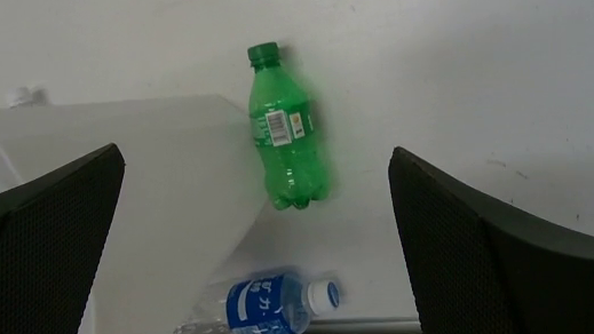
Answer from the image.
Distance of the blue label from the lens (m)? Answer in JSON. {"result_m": 0.450}
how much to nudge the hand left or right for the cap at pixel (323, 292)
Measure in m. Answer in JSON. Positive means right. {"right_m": 0.055}
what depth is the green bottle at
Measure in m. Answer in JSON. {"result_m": 0.409}
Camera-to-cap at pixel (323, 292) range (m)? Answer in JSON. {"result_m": 0.443}
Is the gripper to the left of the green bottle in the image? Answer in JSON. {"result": true}
